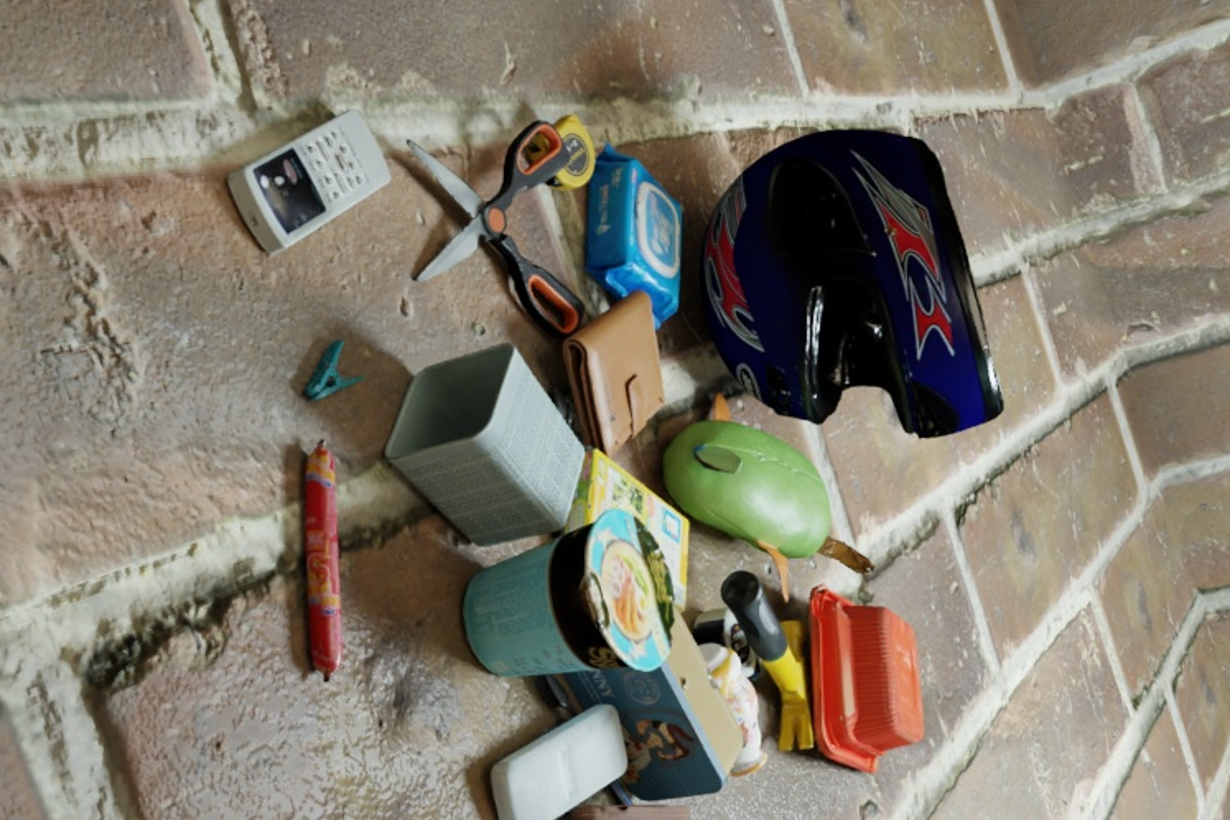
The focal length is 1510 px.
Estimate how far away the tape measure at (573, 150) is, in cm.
127.8
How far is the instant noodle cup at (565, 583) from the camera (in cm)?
104.1
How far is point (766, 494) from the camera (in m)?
1.318
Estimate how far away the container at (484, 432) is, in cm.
104.8
